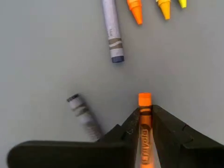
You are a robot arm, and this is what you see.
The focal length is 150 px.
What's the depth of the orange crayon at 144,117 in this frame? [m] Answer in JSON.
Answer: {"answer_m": 0.096}
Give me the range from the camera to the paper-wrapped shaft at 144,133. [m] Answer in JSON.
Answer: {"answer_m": 0.097}
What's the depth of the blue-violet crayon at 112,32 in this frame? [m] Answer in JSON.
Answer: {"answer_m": 0.092}
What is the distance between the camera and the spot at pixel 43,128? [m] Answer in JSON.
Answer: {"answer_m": 0.103}
